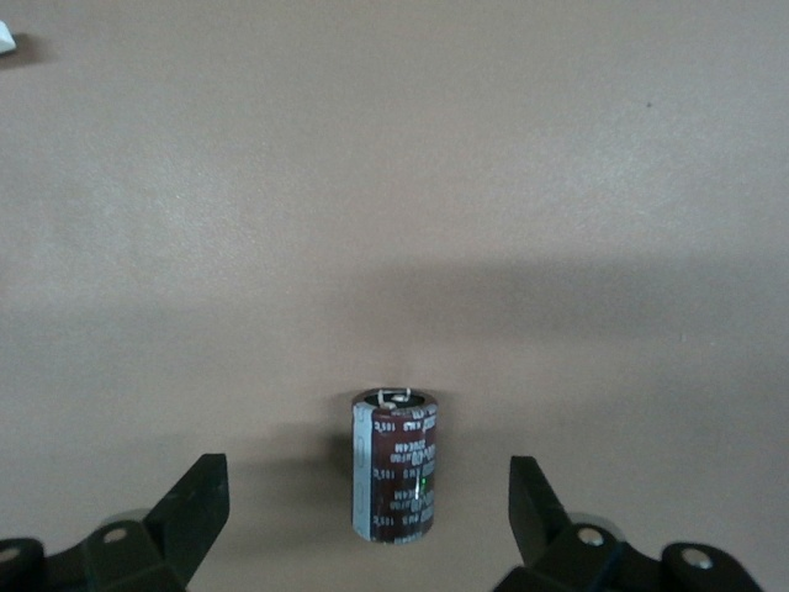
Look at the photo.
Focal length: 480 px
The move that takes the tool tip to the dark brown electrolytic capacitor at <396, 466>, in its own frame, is 1.0cm to the right, 0.9cm up and 0.7cm back.
